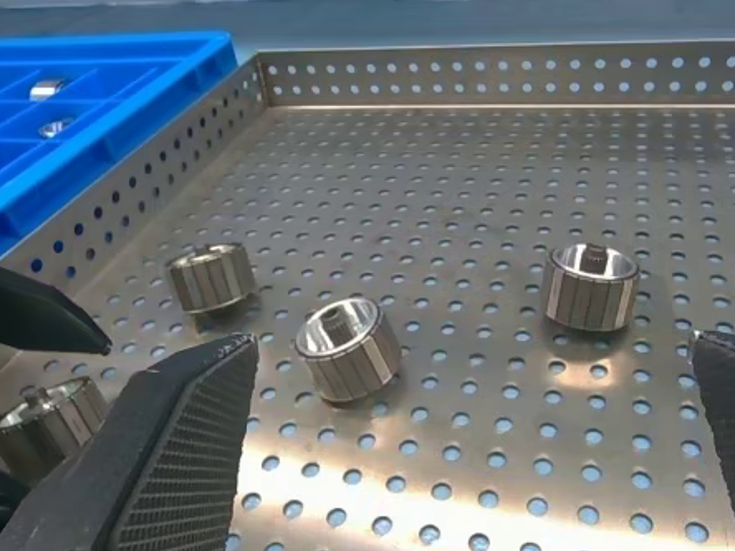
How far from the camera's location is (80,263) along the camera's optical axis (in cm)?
33.8

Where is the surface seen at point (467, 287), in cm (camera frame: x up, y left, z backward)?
(-0.5, -4.6, -30.0)

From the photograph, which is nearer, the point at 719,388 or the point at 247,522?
the point at 719,388

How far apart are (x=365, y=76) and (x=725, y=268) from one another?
28.0 cm

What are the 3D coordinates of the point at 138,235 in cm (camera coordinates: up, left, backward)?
(2.2, 13.0, -37.7)

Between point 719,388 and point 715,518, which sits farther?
point 715,518

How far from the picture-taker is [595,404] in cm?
23.7

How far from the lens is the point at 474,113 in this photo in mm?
446

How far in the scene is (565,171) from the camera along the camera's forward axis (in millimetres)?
368

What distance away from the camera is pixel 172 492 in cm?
7.0

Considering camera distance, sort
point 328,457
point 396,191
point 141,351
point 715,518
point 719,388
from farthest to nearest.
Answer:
point 396,191, point 141,351, point 328,457, point 715,518, point 719,388

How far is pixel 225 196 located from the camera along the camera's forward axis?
15.80 inches

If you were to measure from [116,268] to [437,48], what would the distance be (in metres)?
0.250

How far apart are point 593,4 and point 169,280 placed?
1.543ft

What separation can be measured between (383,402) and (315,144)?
0.239 m

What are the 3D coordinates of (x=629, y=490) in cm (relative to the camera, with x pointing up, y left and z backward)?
(-6.9, -8.4, -20.5)

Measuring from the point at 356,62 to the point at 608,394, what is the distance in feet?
1.023

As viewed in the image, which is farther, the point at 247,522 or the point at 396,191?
the point at 396,191

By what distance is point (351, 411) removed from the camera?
249 millimetres

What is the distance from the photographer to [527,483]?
0.699 feet

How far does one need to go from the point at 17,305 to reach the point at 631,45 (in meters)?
0.368

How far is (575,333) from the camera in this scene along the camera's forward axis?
0.266 meters

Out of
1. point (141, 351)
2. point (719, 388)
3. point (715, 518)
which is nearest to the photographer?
point (719, 388)
